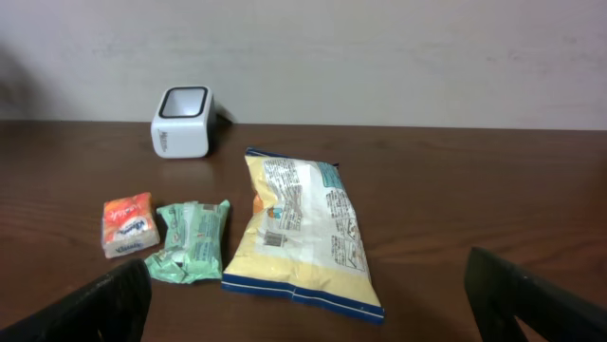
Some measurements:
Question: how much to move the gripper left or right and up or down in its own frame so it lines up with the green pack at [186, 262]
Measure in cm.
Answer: Move the gripper 10.4 cm left and 11.9 cm down.

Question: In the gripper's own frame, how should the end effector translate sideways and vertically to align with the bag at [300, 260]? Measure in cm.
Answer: Aligning the claw with the bag at [300, 260] in the tool frame takes 0.1 cm left and 9.6 cm down.

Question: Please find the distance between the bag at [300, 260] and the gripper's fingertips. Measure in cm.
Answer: Around 15.4 cm, I'd say.

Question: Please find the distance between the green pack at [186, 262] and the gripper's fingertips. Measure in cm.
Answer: Around 21.4 cm, I'd say.

